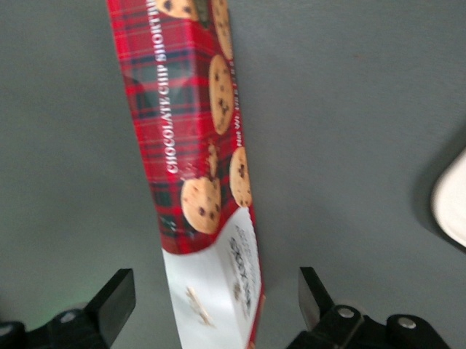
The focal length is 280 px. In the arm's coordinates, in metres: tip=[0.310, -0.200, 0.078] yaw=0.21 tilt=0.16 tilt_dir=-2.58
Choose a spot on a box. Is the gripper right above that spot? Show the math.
Box: pixel (194, 139)
Going straight down, the gripper lands at: (214, 268)
Gap right in the image ≈ -0.006 m
Gap up in the image ≈ 0.075 m
Image right, in the arm's axes = (cos(yaw), sin(yaw)) = (cos(0.21), sin(0.21)) = (0.978, 0.208)
Image up, in the arm's axes = (-sin(yaw), cos(yaw)) = (-0.208, 0.978)
Move = gap right · image right + gap up · image up = -0.006 · (0.978, 0.208) + 0.075 · (-0.208, 0.978) = (-0.021, 0.072) m
New position = tip + move = (0.310, -0.200) + (-0.021, 0.072) = (0.289, -0.128) m
Distance to move = √((-0.021)² + 0.072²) = 0.075 m
Lined up (within 0.02 m)? 0.075 ≥ 0.02, so no
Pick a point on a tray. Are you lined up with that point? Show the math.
Tray: pixel (453, 200)
Going straight down, the gripper lands at: (214, 268)
Gap right in the image ≈ 0.162 m
Gap up in the image ≈ 0.025 m
Image right, in the arm's axes = (cos(yaw), sin(yaw)) = (cos(0.21), sin(0.21)) = (0.978, 0.208)
Image up, in the arm's axes = (-sin(yaw), cos(yaw)) = (-0.208, 0.978)
Move = gap right · image right + gap up · image up = 0.162 · (0.978, 0.208) + 0.025 · (-0.208, 0.978) = (0.153, 0.058) m
New position = tip + move = (0.310, -0.200) + (0.153, 0.058) = (0.463, -0.142) m
Distance to move = √(0.153² + 0.058²) = 0.164 m
Lined up (within 0.02 m)? 0.164 ≥ 0.02, so no
